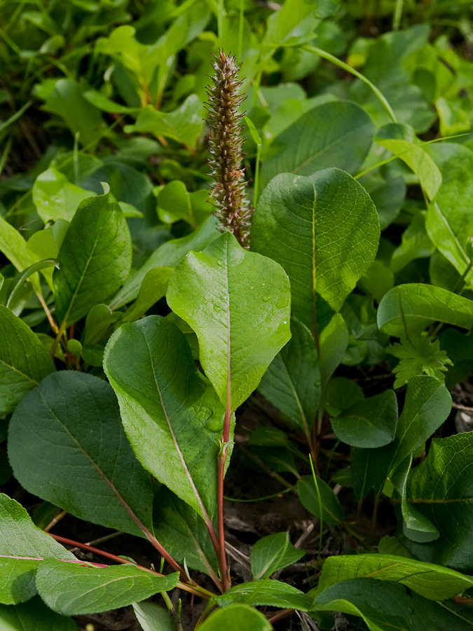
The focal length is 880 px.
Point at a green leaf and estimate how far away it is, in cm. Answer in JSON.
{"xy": [167, 408], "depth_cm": 24.0}
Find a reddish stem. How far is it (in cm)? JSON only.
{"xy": [221, 498], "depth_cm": 23.9}
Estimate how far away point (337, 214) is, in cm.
25.7
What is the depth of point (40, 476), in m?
0.243
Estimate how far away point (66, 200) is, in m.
0.301
